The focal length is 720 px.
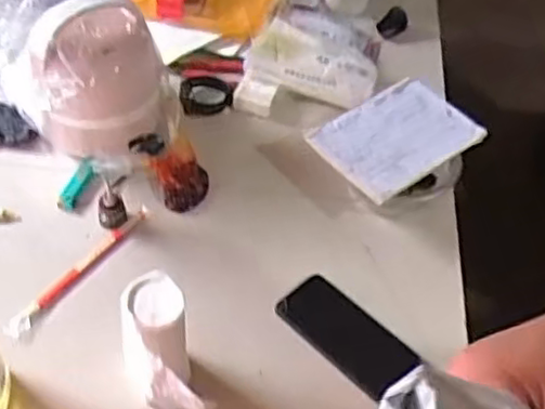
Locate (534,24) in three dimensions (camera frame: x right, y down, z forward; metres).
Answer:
(0.649, -0.446, 1.817)

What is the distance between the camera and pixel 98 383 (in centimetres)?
71.8

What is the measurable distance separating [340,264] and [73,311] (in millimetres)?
303

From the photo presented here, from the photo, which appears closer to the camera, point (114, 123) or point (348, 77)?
point (114, 123)

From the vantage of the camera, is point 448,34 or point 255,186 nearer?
point 255,186

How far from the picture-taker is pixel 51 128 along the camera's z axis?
0.845 metres

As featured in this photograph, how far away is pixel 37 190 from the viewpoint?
2.825 feet

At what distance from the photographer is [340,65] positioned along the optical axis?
0.964 meters

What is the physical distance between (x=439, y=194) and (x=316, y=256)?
0.171 meters

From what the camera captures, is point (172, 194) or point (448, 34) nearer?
point (172, 194)

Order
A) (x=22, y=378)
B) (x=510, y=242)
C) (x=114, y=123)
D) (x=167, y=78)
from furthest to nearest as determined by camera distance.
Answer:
(x=510, y=242), (x=167, y=78), (x=114, y=123), (x=22, y=378)

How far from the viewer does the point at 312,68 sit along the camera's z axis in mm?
957

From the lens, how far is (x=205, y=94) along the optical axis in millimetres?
965

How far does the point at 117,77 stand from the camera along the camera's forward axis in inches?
32.30

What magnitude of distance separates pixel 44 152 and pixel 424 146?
1.534 feet

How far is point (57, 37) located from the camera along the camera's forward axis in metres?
0.769

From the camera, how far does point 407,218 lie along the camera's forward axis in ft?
2.860

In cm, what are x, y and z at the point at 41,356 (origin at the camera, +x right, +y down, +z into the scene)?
(-23.4, 15.5, 72.3)

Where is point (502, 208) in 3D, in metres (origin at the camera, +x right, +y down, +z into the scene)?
(0.397, 0.007, 1.255)

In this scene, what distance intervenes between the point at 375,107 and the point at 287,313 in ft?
0.995

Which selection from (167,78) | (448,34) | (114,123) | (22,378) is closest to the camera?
(22,378)

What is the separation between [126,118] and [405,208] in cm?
34.9

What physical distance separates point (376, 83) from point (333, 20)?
15.4 centimetres
